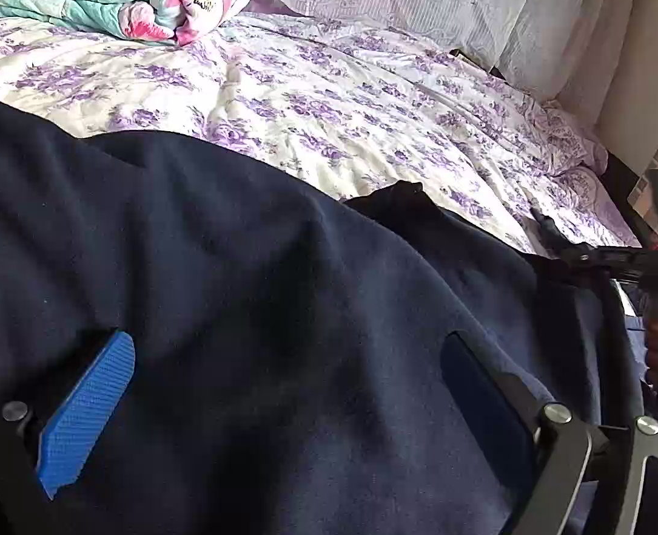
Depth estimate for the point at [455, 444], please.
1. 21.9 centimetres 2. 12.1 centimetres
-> 2
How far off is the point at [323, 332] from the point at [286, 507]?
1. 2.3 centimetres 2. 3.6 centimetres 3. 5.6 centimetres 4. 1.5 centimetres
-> 3
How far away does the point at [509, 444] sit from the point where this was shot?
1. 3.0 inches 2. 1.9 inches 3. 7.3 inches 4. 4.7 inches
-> 1
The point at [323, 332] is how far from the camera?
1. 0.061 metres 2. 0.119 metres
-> 2
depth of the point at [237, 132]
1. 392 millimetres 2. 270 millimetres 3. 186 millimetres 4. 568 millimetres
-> 2
